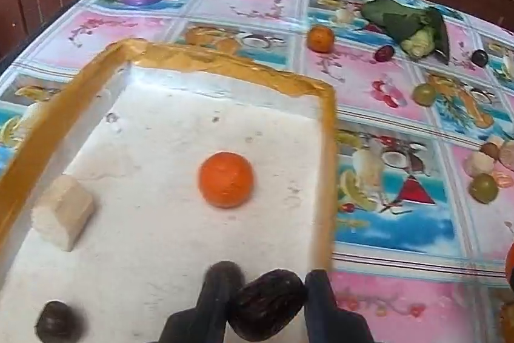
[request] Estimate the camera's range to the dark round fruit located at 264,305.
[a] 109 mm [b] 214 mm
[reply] [a] 109 mm
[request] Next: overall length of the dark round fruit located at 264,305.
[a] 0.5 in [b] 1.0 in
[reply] [b] 1.0 in
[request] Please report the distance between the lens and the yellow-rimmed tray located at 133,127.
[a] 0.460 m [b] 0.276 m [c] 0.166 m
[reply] [b] 0.276 m
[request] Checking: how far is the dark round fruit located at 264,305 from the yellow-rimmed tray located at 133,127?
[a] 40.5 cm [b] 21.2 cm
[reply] [b] 21.2 cm
